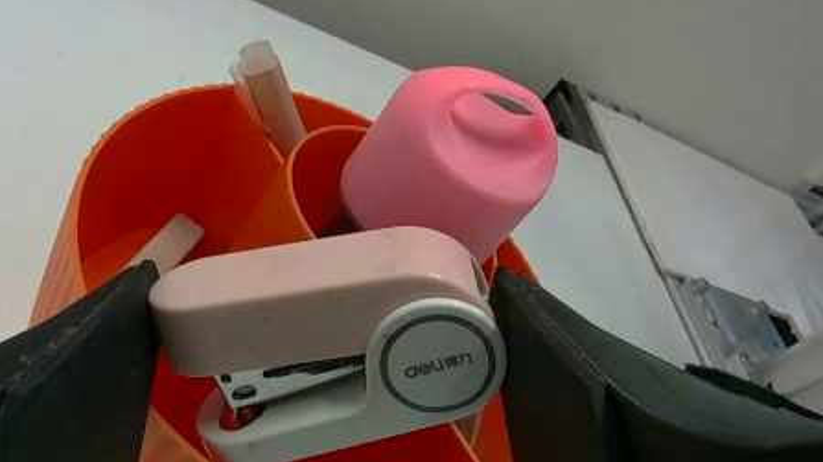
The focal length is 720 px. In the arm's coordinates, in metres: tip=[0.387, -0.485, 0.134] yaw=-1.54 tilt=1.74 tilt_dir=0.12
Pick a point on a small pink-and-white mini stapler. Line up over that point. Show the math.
Small pink-and-white mini stapler: pixel (345, 341)
Where the gripper would land: (325, 289)
Offset right in the image ≈ 0.001 m
Offset up in the image ≈ -0.020 m
Image right, in the arm's axes = (cos(yaw), sin(yaw)) = (cos(-1.54), sin(-1.54)) = (0.031, -1.000)
Image up, in the arm's axes = (-sin(yaw), cos(yaw)) = (1.000, 0.031)
Move = offset right × image right + offset up × image up = 0.001 × (0.031, -1.000) + (-0.020) × (1.000, 0.031) = (-0.020, -0.002) m
New position = tip + move = (0.387, -0.485) + (-0.020, -0.002) = (0.367, -0.487) m
Length of the move = √((-0.020)² + (-0.002)²) = 0.02010 m
Already lined up (within 0.02 m)? 0.02010 ≥ 0.02, so no
